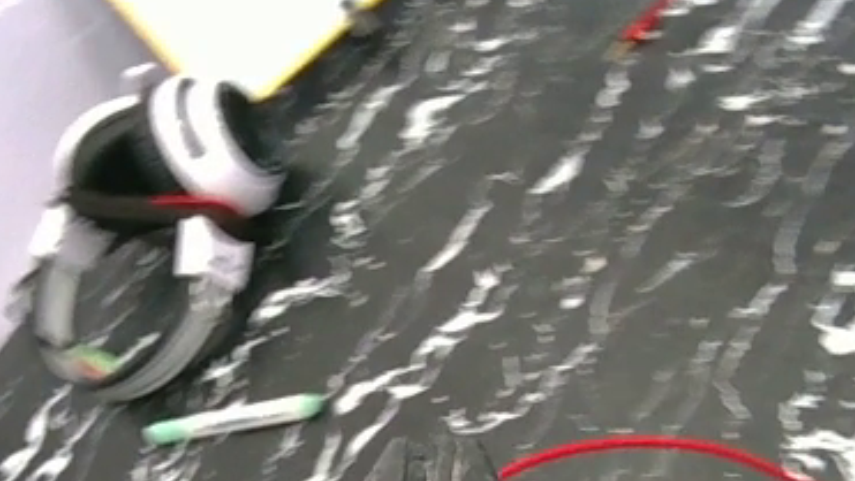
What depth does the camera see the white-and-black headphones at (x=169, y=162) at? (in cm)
around 59.1cm
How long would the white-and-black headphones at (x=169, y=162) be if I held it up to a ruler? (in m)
around 0.203m
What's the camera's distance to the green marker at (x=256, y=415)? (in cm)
around 55.8cm
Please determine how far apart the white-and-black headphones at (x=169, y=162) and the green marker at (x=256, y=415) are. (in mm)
around 163mm
